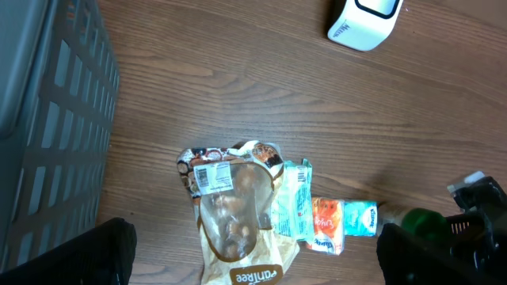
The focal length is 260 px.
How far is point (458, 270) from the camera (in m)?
0.062
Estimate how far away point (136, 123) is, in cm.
35.2
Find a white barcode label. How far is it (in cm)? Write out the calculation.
Location: (211, 174)
Opposite edges: (196, 181), (230, 175)
Size in the image = √((230 − 196)² + (181 − 175)²) = 35 px
Physical size ≈ 4.8 cm
Depth = focal length × physical size ÷ size in the image = 260 × 4.8 ÷ 35 = 35.7 cm
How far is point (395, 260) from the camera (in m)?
0.085
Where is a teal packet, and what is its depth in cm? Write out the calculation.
Location: (360, 210)
Opposite edges: (360, 201), (360, 235)
Size in the image = 235 − 201 = 34 px
Physical size ≈ 5.3 cm
Depth = focal length × physical size ÷ size in the image = 260 × 5.3 ÷ 34 = 40.5 cm
